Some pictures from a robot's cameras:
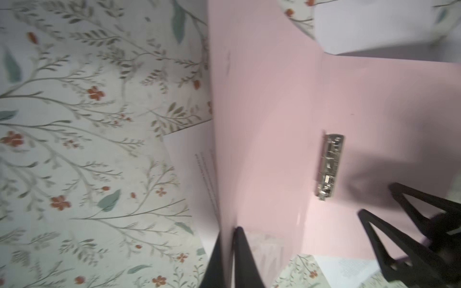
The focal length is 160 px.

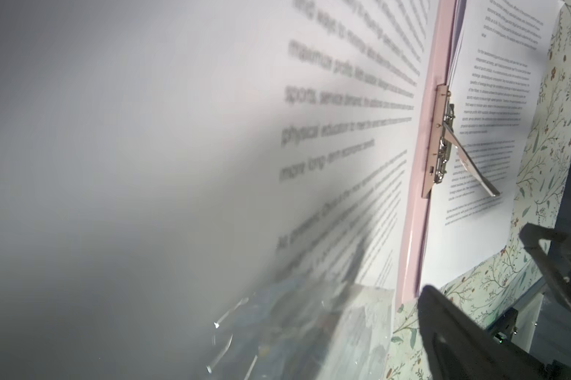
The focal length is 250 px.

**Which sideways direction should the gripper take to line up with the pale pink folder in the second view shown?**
right

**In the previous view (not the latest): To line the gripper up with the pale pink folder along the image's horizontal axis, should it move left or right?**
right

